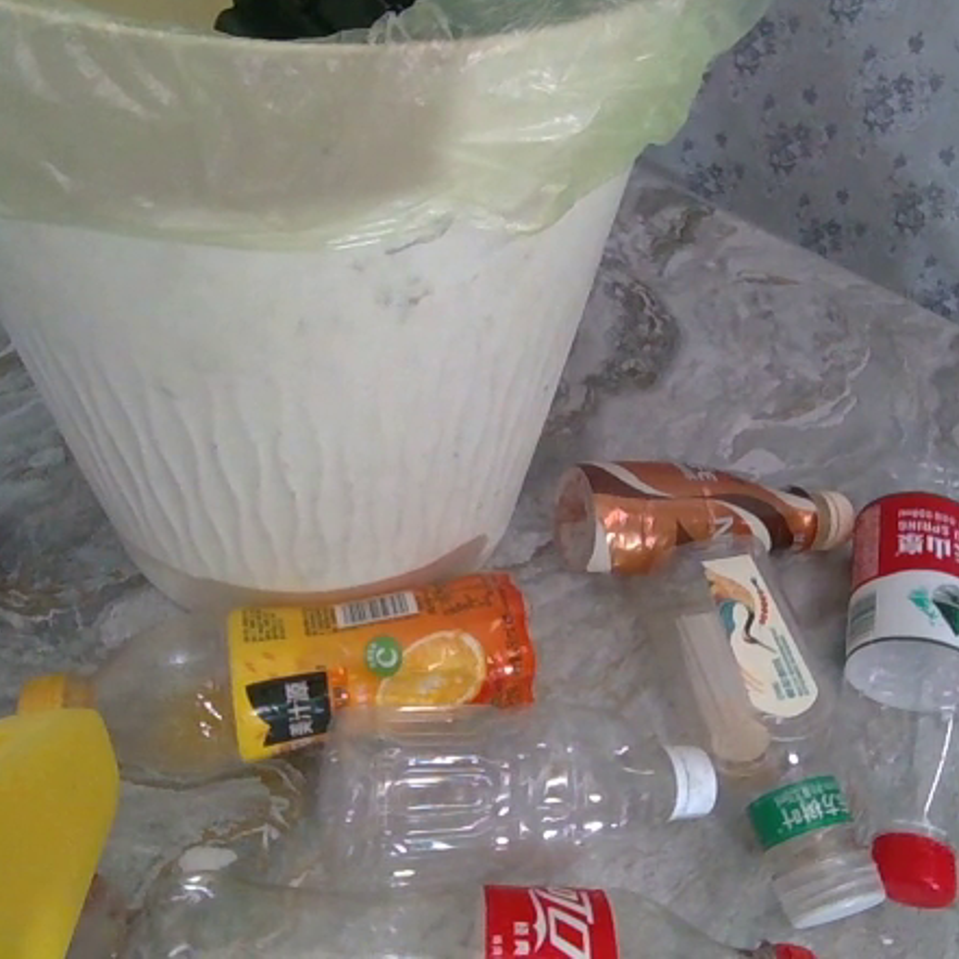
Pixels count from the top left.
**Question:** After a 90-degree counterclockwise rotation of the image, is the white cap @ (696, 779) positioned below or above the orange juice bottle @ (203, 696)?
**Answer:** Above.

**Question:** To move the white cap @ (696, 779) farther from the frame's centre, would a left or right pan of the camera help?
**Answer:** Left.

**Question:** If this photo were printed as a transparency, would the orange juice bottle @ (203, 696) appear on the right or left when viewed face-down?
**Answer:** Right.

